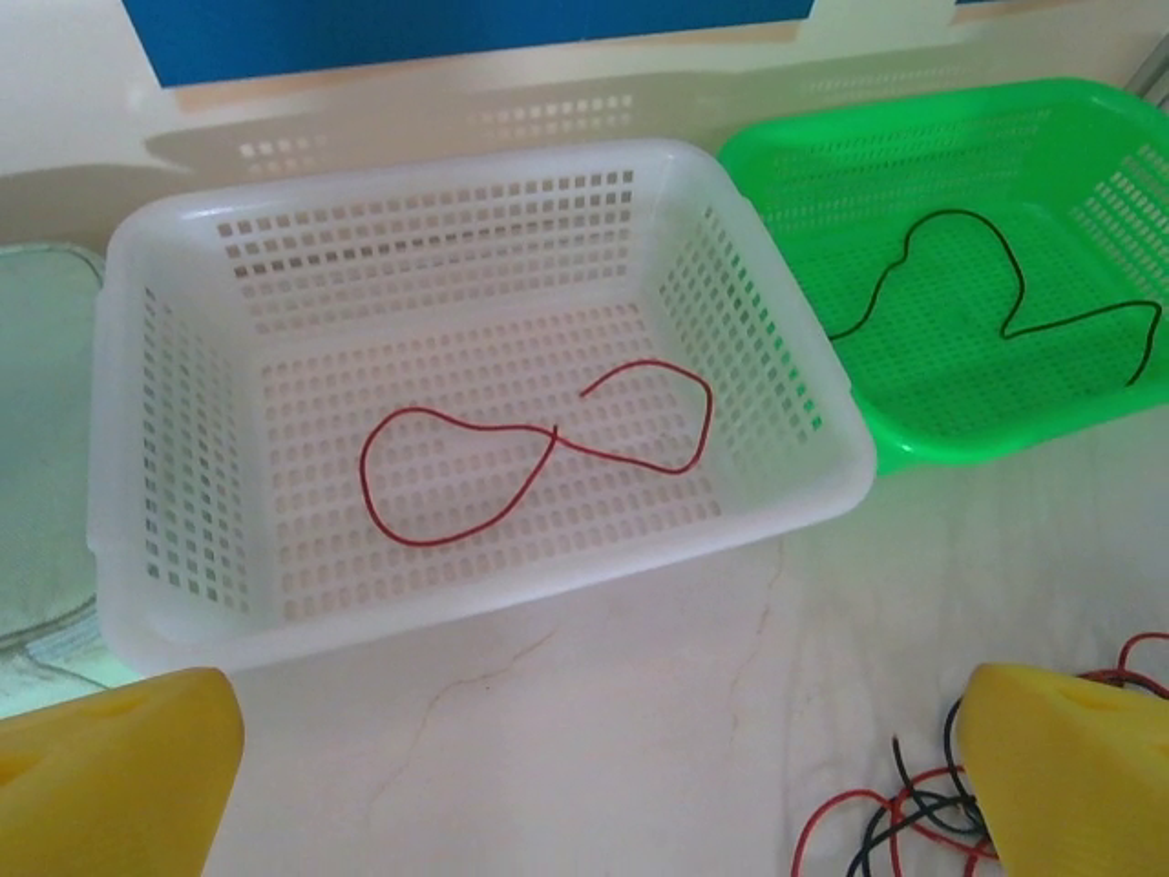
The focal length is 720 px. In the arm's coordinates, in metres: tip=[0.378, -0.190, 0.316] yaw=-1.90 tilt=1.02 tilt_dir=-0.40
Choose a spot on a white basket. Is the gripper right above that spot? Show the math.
White basket: at (167, 441)
Spot straight below the gripper: (526, 841)
Error right in the picture ~ -0.183 m
Error up in the picture ~ 0.162 m
Picture right, in the arm's axes = (cos(yaw), sin(yaw)) = (cos(-1.90), sin(-1.90)) = (-0.323, -0.946)
Picture up, in the arm's axes = (-sin(yaw), cos(yaw)) = (0.946, -0.323)
Move = error right * picture right + error up * picture up = -0.183 * (-0.323, -0.946) + 0.162 * (0.946, -0.323) = (0.212, 0.121) m
Goal = tip + move = (0.378, -0.190) + (0.212, 0.121) = (0.590, -0.069) m
Length of the move = sqrt(0.212**2 + 0.121**2) = 0.244 m
Lined up (within 0.02 m)? 0.244 >= 0.02, so no
